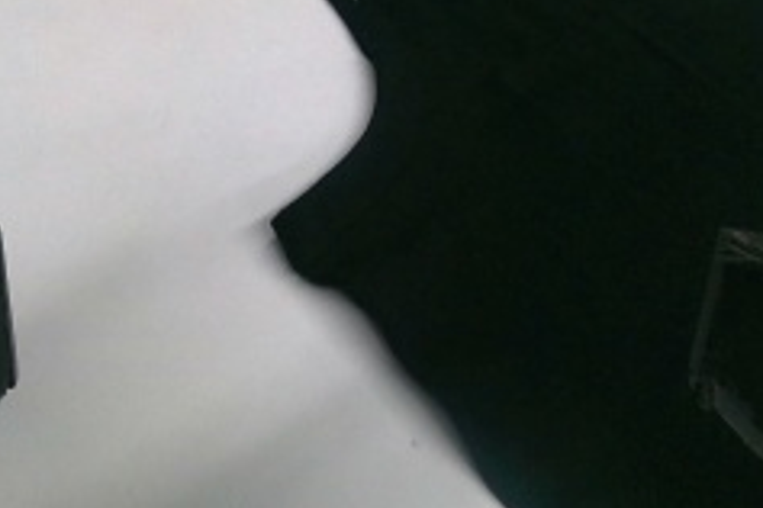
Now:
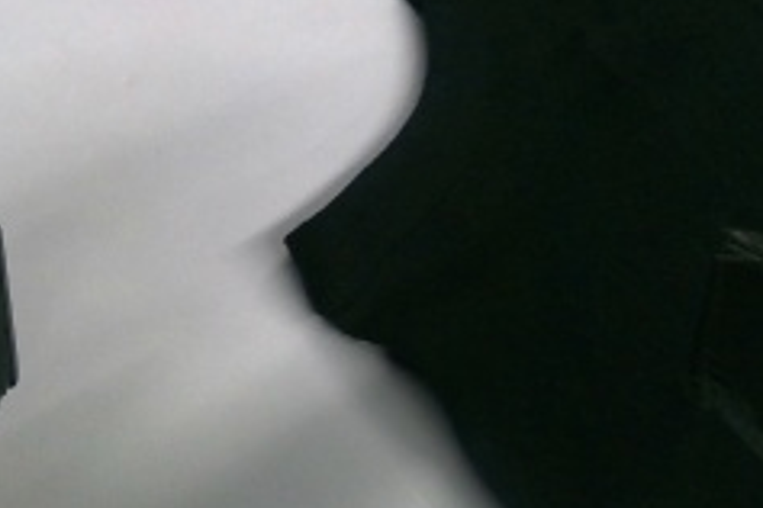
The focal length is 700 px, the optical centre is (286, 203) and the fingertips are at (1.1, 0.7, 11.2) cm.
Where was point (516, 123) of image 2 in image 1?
[442, 139]
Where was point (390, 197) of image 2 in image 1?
[345, 193]
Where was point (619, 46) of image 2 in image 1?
[529, 78]
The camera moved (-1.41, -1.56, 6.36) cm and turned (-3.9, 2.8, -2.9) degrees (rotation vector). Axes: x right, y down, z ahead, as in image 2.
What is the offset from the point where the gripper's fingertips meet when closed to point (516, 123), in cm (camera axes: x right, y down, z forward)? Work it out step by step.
In image 1: (442, 139)
Lens distortion: small
With the camera's turn undone = (442, 139) rotated by (3.9, -2.8, 2.9) degrees = (412, 99)
Disparity in x = 412 - 516 = -104 px
Pixels from centre = 412 - 286 = 126 px
Depth = (focal length * move right - pixels from centre * move ahead) / disparity = (700 * (-1.41) - 126 * 6.36) / (-104) = (-987 - 801.36) / (-104) = -1788.36 / (-104) = 17.2 cm
Right of the camera = (x - centre x) * depth / focal length = (516 - 286) * 17.2 / 700 = 5.7 cm
Down from the camera = (y - centre y) * depth / focal length = (123 - 203) * 17.2 / 700 = -2.0 cm
Offset = (right, down, depth) - fingertips = (5.7, -2.0, 17.2) - (1.1, 0.7, 11.2) = (4.6, -2.7, 6.0) cm
Between the fingers? no
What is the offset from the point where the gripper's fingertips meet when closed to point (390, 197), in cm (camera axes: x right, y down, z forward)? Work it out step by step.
In image 1: (345, 193)
Lens distortion: small
With the camera's turn undone = (345, 193) rotated by (3.9, -2.8, 2.9) degrees = (312, 147)
Disparity in x = 312 - 390 = -78 px
Pixels from centre = 312 - 286 = 26 px
Depth = (focal length * move right - pixels from centre * move ahead) / disparity = (700 * (-1.41) - 26 * 6.36) / (-78) = (-987 - 165.36) / (-78) = -1152.36 / (-78) = 14.8 cm
Right of the camera = (x - centre x) * depth / focal length = (390 - 286) * 14.8 / 700 = 2.2 cm
Down from the camera = (y - centre y) * depth / focal length = (197 - 203) * 14.8 / 700 = -0.1 cm
Offset = (right, down, depth) - fingertips = (2.2, -0.1, 14.8) - (1.1, 0.7, 11.2) = (1.1, -0.8, 3.6) cm
Between the fingers? no
